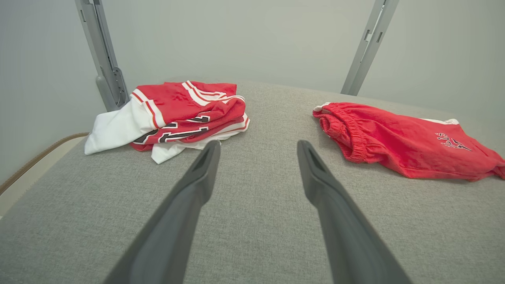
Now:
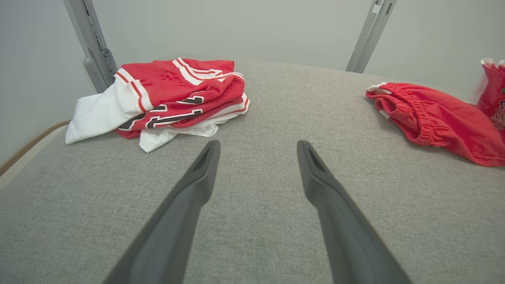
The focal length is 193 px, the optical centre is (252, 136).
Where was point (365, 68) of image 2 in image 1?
[359, 91]
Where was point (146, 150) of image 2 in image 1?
[157, 162]
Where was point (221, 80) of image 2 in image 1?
[225, 102]
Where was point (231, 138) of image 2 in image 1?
[232, 153]
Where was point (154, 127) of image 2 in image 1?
[166, 141]
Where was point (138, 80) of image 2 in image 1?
[152, 100]
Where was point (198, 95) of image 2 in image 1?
[205, 115]
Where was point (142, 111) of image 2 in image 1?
[155, 127]
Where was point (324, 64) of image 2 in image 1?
[321, 86]
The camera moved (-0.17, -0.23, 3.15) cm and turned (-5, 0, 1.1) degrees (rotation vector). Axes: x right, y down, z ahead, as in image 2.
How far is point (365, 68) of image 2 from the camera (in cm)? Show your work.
In image 1: (359, 91)
Lens distortion: small
With the camera's turn undone = (359, 91) rotated by (5, 0, -1.1) degrees = (361, 71)
Shift in x = 361 - 365 = -4 px, too small to triangulate
Depth by eye ≈ 76.1 cm
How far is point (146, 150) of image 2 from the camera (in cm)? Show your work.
In image 1: (157, 162)
Lens distortion: small
With the camera's turn undone = (157, 162) rotated by (5, 0, -1.1) degrees = (158, 147)
Shift in x = 158 - 146 = 12 px
Pixels from centre = 158 - 252 = -94 px
Depth = (focal length * move right - pixels from centre * move ahead) / shift = (193 * (-0.17) - (-94) * 3.15) / 12 = (-32.81 - (-296.1)) / 12 = 263.29 / 12 = 21.9 cm
